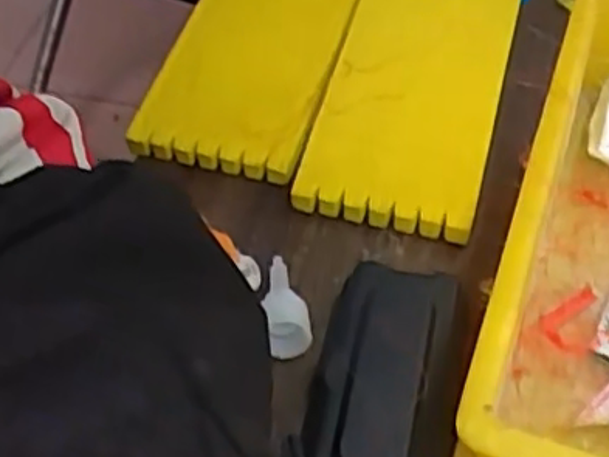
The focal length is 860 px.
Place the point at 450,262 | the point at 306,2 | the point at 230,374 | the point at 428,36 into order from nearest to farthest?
the point at 230,374, the point at 450,262, the point at 428,36, the point at 306,2

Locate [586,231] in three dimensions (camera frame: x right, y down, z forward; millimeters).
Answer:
(122, 1, 375)

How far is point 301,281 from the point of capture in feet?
1.208

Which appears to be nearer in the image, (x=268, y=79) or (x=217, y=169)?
(x=217, y=169)

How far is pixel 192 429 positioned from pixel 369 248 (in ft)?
0.543

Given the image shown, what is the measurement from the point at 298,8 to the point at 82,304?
343 mm

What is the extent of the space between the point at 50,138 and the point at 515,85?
28.0 centimetres

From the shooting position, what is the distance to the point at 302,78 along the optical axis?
59.7 centimetres

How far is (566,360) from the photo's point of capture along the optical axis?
13.08 inches

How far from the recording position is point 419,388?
30.9 cm

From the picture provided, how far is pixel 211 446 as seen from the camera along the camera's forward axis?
226mm

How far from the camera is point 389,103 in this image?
42.5 cm

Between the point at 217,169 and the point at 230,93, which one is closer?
the point at 217,169

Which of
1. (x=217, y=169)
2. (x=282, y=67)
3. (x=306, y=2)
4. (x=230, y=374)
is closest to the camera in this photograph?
(x=230, y=374)

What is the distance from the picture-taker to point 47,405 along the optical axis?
0.737 ft

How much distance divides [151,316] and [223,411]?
35mm

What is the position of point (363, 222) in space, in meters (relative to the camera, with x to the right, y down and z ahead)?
(0.026, -0.003, 0.383)

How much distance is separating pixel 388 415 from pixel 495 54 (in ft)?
0.753

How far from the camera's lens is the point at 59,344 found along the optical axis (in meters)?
0.239

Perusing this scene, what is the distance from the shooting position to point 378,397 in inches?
12.07

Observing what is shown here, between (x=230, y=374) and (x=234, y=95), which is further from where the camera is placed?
(x=234, y=95)

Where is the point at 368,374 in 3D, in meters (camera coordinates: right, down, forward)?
(0.023, 0.053, 0.314)

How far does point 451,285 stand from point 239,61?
1.098 feet
